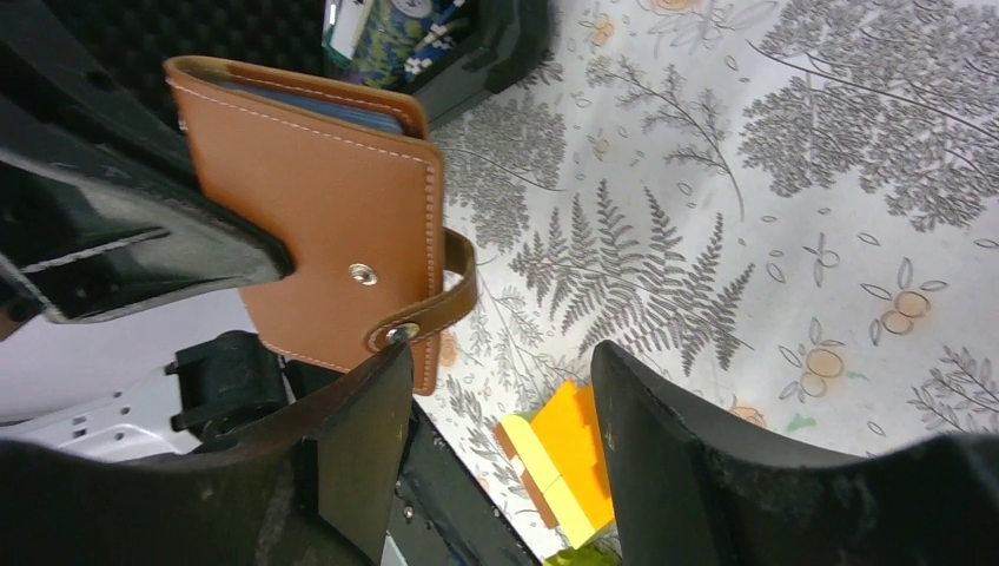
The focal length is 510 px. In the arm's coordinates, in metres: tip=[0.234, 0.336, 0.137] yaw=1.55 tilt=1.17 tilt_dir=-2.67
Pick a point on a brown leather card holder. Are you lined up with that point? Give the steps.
Brown leather card holder: at (335, 182)
Going straight down, the gripper lands at: (717, 339)
Offset right in the image ≈ -0.017 m
Offset up in the image ≈ 0.047 m
Image right, in the arm's axes = (cos(yaw), sin(yaw)) = (cos(1.55), sin(1.55)) = (0.021, 1.000)
Image up, in the arm's axes = (-sin(yaw), cos(yaw)) = (-1.000, 0.021)
Move = offset right * image right + offset up * image up = -0.017 * (0.021, 1.000) + 0.047 * (-1.000, 0.021) = (-0.047, -0.016) m
New position = tip + move = (0.234, 0.336) + (-0.047, -0.016) = (0.187, 0.320) m
Distance to move = sqrt((-0.047)^2 + (-0.016)^2) = 0.050 m
Lined up (within 0.02 m)? 0.050 >= 0.02, so no
